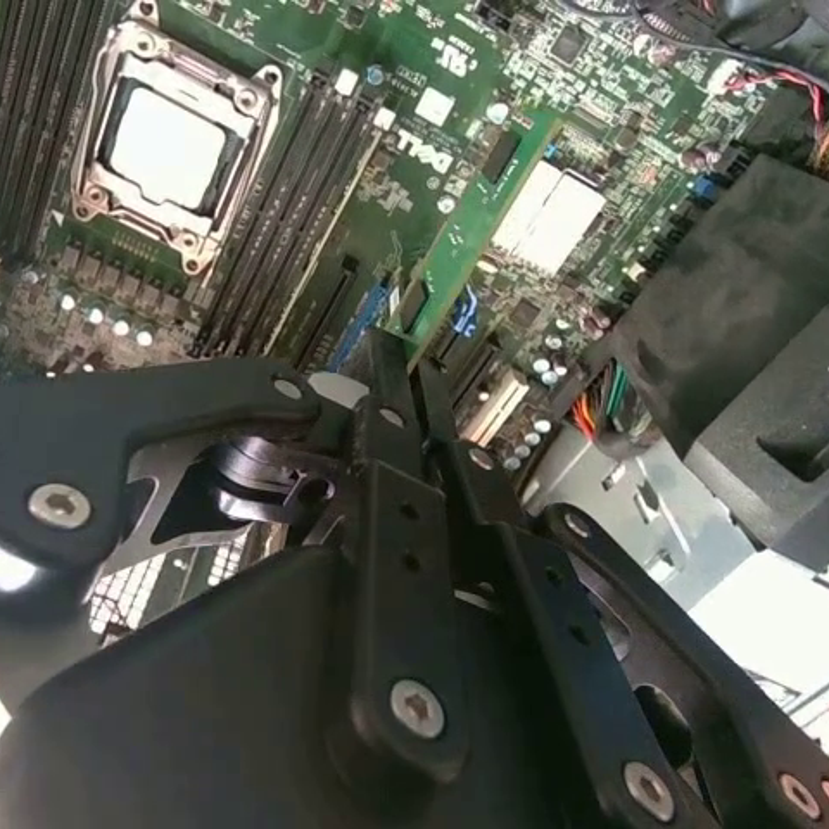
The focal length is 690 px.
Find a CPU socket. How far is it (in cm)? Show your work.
Position in the image: (180, 128)
Edges: (141, 230), (199, 53)
Apparent size = sqrt((199 - 141)^2 + (230 - 53)^2) = 186 px
Physical size ≈ 8.2 cm
Depth = focal length * physical size / apparent size = 690 * 8.2 / 186 = 30.4 cm
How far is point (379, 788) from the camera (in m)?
0.062
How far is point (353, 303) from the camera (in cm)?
33.9
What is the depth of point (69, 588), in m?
0.071
